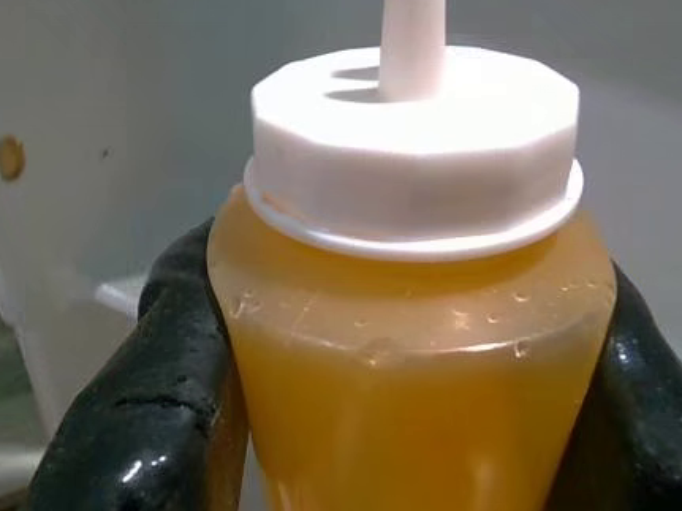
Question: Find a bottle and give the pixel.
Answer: (412,380)

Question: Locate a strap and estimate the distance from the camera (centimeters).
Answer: I can't spot any strap.

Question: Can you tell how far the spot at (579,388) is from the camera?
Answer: 6.3 centimeters

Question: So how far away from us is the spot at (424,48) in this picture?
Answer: 6.1 centimeters

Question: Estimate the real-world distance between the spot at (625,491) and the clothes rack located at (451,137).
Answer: I can't spot any clothes rack.

